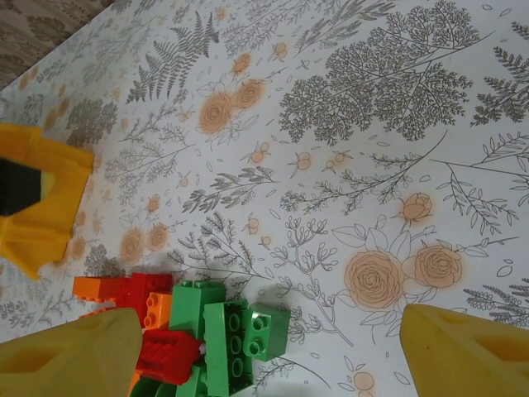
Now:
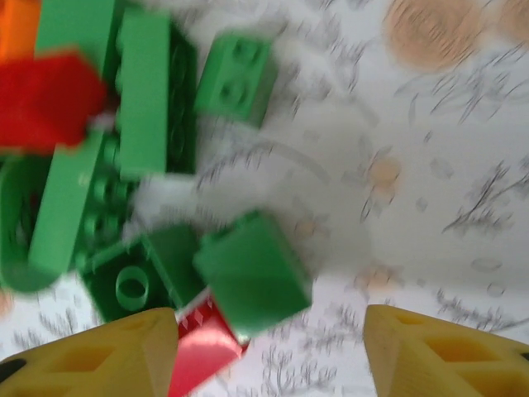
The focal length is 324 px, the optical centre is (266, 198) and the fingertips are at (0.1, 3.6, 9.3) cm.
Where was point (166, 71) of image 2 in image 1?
[224, 333]
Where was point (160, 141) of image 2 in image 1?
[225, 377]
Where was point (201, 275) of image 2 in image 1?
out of view
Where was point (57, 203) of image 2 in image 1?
out of view
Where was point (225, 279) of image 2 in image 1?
out of view
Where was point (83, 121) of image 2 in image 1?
[190, 367]
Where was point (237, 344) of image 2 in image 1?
out of view
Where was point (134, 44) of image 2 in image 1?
[209, 319]
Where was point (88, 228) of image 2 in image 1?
out of view
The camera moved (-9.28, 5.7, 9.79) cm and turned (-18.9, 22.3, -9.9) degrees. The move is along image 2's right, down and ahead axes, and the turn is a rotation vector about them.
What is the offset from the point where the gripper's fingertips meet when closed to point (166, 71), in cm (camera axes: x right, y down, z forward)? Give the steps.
In image 1: (224, 333)
Lens distortion: small
Without the rotation = (224, 333) rotated by (18.9, -22.3, 9.9) degrees = (74, 208)
Parallax in y = 208 − 71 = 137 px
Pixels from centre = 208 − 198 = 10 px
Depth = (focal length × move down − pixels from centre × move ahead) / parallax = (324 × 5.7 − 10 × 9.79) / 137 = (1846.8 − 97.9) / 137 = 1748.9 / 137 = 12.8 cm
Right of the camera = (x − centre x) × depth / focal length = (166 − 266) × 12.8 / 324 = -4.0 cm
Down from the camera = (y − centre y) × depth / focal length = (71 − 198) × 12.8 / 324 = -5.0 cm
Offset = (right, down, depth) − fingertips = (-4.0, -5.0, 12.8) − (0.1, 3.6, 9.3) = (-4.1, -8.6, 3.5) cm
Between the fingers? no
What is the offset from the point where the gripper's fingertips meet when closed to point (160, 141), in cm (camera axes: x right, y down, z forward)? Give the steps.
In image 1: (225, 377)
Lens distortion: small
Without the rotation = (225, 377) rotated by (18.9, -22.3, 9.9) degrees = (73, 249)
Parallax in y = 249 − 141 = 108 px
Pixels from centre = 249 − 198 = 51 px
Depth = (focal length × move down − pixels from centre × move ahead) / parallax = (324 × 5.7 − 51 × 9.79) / 108 = (1846.8 − 499.29) / 108 = 1347.51 / 108 = 12.5 cm
Right of the camera = (x − centre x) × depth / focal length = (160 − 266) × 12.5 / 324 = -4.1 cm
Down from the camera = (y − centre y) × depth / focal length = (141 − 198) × 12.5 / 324 = -2.2 cm
Offset = (right, down, depth) − fingertips = (-4.1, -2.2, 12.5) − (0.1, 3.6, 9.3) = (-4.2, -5.8, 3.2) cm
Between the fingers? no
